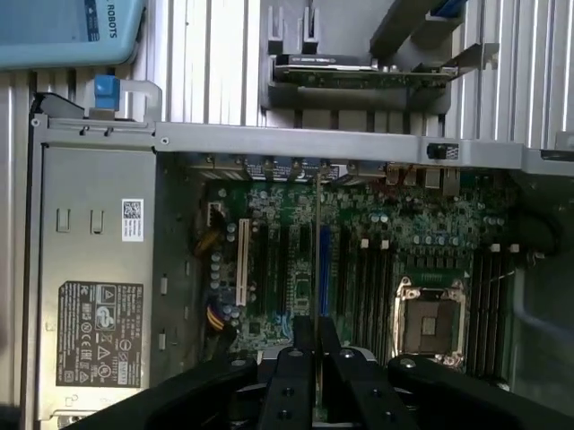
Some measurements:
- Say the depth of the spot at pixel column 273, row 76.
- ~13.1 in.
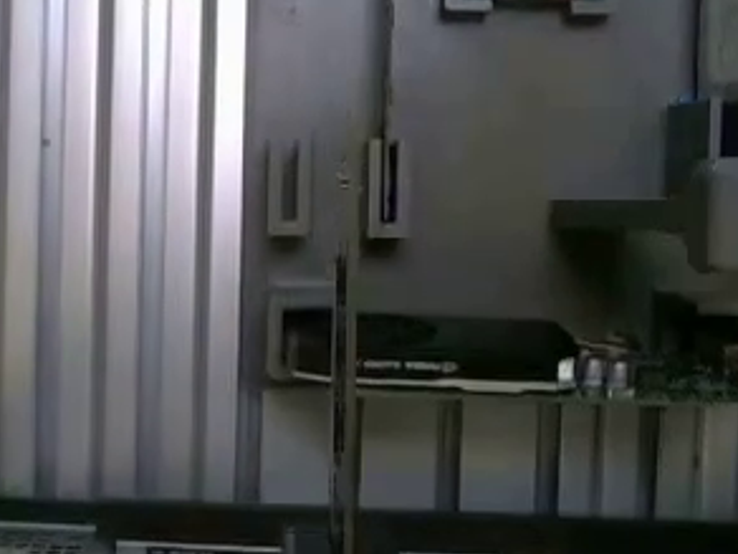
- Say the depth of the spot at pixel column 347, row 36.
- ~14.8 in.
